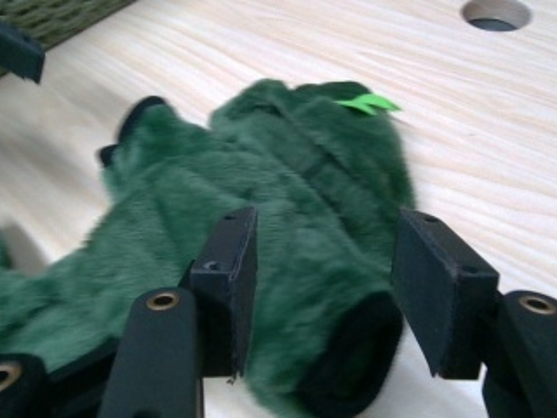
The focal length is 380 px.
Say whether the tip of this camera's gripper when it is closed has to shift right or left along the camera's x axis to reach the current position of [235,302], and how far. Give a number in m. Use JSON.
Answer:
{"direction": "left", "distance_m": 0.020}

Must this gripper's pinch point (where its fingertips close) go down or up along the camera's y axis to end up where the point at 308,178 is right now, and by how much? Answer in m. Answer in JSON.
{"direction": "up", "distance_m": 0.021}

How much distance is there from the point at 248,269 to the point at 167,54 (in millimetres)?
271

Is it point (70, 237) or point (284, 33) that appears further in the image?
point (284, 33)

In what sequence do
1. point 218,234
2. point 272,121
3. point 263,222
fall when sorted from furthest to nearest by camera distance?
1. point 272,121
2. point 263,222
3. point 218,234

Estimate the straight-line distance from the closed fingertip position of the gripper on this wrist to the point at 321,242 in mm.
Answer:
33

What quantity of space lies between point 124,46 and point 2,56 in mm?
127

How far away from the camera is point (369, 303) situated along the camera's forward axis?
11.6 cm

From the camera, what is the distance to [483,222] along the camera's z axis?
0.616ft

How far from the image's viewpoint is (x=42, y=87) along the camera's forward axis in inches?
11.80

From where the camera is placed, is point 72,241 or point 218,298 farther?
point 72,241

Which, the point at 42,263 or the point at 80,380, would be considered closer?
the point at 80,380

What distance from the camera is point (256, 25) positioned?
0.311m

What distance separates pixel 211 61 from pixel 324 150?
15.5cm

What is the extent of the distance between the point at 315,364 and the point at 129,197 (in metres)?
0.111

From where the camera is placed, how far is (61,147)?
0.847 feet

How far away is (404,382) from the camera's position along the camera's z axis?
0.154 metres

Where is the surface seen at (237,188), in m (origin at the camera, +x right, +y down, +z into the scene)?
(-0.018, -0.009, 0.170)

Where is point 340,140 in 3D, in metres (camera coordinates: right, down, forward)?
(0.030, -0.033, 0.183)

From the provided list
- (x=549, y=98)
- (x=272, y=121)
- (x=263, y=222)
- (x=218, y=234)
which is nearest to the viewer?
(x=218, y=234)

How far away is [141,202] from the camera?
0.172m

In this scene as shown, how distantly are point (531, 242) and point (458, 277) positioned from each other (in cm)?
14.1

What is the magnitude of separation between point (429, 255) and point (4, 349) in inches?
7.15

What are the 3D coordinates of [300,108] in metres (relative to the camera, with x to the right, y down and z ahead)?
(0.011, -0.052, 0.195)

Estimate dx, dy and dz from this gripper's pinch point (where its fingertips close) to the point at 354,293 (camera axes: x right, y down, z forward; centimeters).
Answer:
(1.2, 2.0, 0.7)

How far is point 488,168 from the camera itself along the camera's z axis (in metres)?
0.205

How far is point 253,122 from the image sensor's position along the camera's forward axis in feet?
0.648
